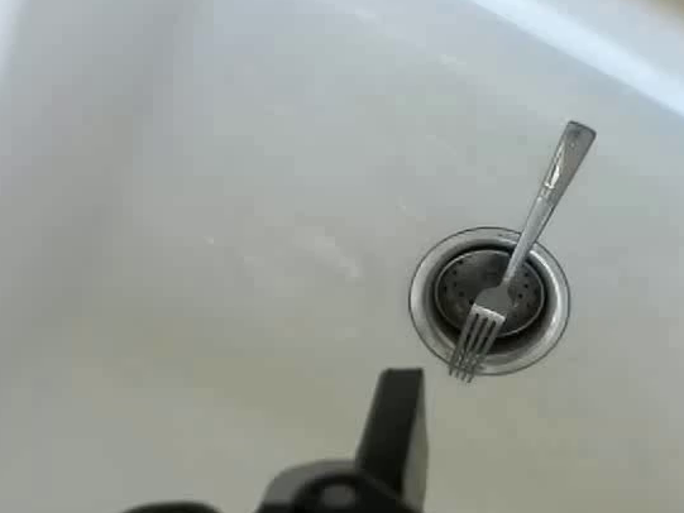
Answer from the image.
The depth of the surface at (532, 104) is 60.1 centimeters.
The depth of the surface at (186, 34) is 60.7 centimeters.
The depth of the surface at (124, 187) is 65.0 centimeters.
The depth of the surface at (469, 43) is 59.1 centimeters.
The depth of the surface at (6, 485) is 53.8 centimeters.
